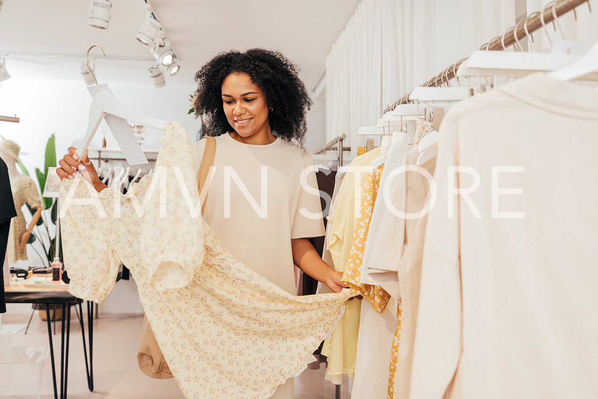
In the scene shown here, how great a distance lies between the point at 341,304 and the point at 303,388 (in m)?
1.90

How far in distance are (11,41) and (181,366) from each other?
463 cm

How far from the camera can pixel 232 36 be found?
13.9 ft

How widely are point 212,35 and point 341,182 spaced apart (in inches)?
107

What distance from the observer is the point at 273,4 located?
3482mm

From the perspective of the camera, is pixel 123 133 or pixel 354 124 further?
pixel 354 124

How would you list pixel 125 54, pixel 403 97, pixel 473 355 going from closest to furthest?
pixel 473 355 → pixel 403 97 → pixel 125 54

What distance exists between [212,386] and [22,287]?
2059 mm

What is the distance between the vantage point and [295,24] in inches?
153

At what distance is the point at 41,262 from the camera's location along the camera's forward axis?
569cm

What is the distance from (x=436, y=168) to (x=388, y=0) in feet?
8.27

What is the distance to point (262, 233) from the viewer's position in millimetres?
1545

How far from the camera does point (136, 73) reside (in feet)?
18.0

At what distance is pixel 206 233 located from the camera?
121 centimetres

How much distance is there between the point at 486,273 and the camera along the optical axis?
2.85ft

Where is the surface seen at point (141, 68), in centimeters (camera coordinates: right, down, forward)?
(-203, -169, 525)

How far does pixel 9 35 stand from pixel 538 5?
15.8 feet

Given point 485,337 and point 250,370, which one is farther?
point 250,370

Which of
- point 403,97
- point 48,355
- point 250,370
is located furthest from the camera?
point 48,355

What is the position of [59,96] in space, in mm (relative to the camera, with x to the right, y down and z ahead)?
(-3434, -1472, 5855)

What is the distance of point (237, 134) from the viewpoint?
166cm

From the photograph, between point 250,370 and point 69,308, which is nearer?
point 250,370

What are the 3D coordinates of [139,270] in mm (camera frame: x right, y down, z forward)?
(-527, 235, 1349)
